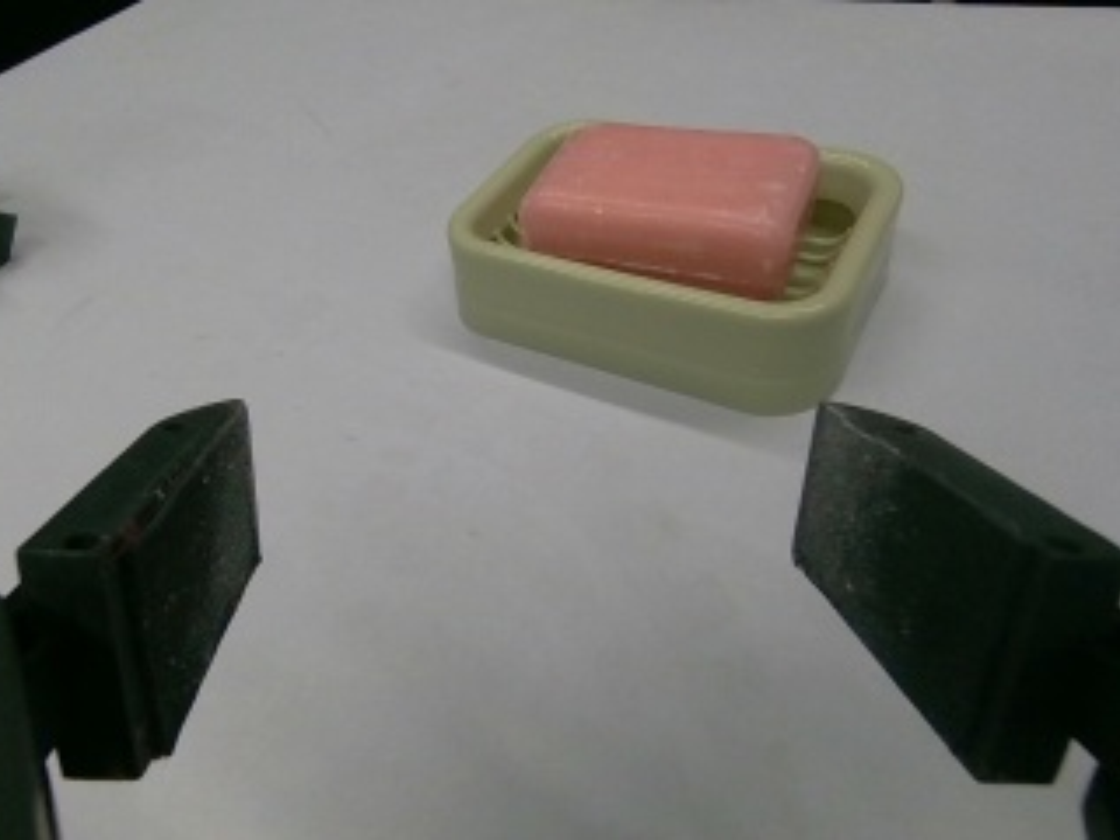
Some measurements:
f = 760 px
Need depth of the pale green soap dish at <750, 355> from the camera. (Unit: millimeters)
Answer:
196 millimeters from the camera.
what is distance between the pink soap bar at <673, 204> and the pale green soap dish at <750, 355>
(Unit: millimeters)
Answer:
I'd say 46 millimeters.
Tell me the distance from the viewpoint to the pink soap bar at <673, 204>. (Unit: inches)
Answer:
I'd estimate 8.1 inches.
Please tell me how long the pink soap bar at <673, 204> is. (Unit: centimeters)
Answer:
Best guess, 7.4 centimeters.
